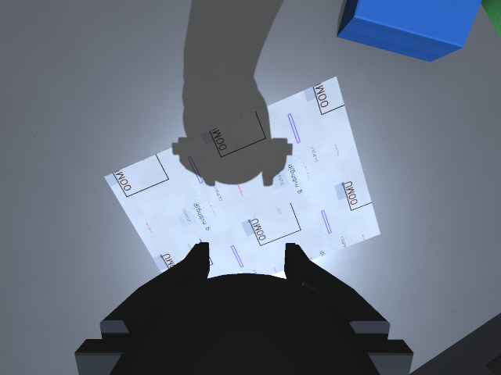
end effector move to the sheet of paper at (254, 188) (L/R, U/D, F/B) (cm; count right and down and forward as positive) = (+0.9, -2.9, +10.7)
the block horizontal side vs hand = right
left/right shift for point (5, 323) (cm; positive means right) = -34.9
gripper line to the block, vertical (wrist cam) (cm; use signs: + is down) = -19.0
Aim at point (61, 365) image vertical direction = down
point (61, 365) lateral offset from the jaws (cm; count right as positive) = -28.7
point (110, 305) left or right of hand = left
